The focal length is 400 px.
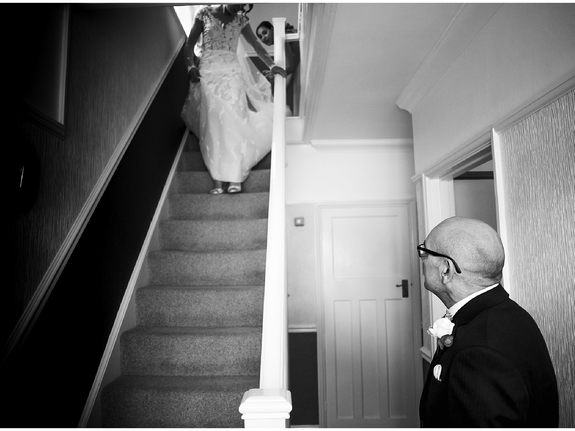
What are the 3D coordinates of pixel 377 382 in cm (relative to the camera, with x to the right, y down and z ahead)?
(83, 154, 374)

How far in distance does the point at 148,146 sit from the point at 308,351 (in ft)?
7.57

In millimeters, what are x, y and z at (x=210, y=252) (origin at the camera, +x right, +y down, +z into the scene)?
(-494, 241, 2587)

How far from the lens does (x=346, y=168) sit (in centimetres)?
390

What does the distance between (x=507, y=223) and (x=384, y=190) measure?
2242 millimetres

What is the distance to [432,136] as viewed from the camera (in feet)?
8.33

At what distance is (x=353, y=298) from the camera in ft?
12.5

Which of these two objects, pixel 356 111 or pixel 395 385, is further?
pixel 395 385

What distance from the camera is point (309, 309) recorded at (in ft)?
12.3

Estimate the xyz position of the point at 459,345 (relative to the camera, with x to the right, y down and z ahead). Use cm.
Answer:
(41, 31, 98)

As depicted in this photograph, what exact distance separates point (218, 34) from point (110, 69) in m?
1.27

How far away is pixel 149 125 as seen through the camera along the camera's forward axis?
2.72 metres

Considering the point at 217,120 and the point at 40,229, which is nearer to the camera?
the point at 40,229

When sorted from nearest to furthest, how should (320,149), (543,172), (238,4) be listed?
(543,172) → (238,4) → (320,149)

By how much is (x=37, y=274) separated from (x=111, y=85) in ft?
3.91

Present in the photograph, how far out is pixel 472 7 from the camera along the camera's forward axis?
163 centimetres

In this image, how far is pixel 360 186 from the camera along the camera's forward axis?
3902mm

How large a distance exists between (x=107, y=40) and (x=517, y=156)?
2.05 metres

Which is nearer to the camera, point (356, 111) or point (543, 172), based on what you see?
point (543, 172)

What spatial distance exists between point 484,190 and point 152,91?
8.27 feet

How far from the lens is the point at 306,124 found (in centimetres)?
331

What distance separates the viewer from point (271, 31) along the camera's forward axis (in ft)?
14.7

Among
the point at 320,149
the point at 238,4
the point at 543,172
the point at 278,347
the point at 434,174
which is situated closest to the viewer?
the point at 278,347
